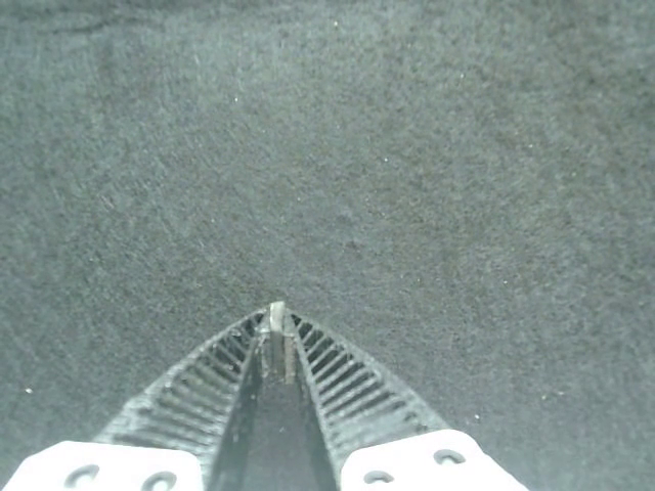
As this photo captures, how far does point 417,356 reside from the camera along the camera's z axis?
0.139m

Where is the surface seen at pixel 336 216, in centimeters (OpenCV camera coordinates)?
(0.5, -0.7, 14.5)

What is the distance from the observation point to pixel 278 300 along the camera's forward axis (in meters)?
0.144

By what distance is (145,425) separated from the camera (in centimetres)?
8.7

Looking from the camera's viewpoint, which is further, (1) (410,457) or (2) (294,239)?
(2) (294,239)

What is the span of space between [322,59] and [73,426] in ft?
0.464

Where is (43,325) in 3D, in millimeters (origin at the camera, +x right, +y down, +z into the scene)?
(-90, 28, 152)

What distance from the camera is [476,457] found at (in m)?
0.077

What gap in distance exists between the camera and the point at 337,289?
143mm

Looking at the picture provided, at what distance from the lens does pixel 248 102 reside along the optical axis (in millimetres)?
152

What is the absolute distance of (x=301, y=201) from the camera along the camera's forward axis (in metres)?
0.147

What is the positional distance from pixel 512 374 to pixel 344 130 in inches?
3.51

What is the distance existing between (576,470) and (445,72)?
12.3cm

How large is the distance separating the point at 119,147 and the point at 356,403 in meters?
0.116

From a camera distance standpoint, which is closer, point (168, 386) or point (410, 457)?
point (410, 457)

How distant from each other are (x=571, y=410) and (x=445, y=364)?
37 millimetres

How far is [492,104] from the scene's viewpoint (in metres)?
0.143

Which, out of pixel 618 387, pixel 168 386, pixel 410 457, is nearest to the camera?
pixel 410 457

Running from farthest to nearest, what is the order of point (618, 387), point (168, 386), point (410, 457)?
1. point (618, 387)
2. point (168, 386)
3. point (410, 457)

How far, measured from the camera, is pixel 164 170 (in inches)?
6.03

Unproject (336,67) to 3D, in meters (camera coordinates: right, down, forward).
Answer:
(0.006, -0.056, 0.150)

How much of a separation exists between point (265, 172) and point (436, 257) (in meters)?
0.060

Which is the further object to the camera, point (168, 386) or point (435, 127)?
point (435, 127)
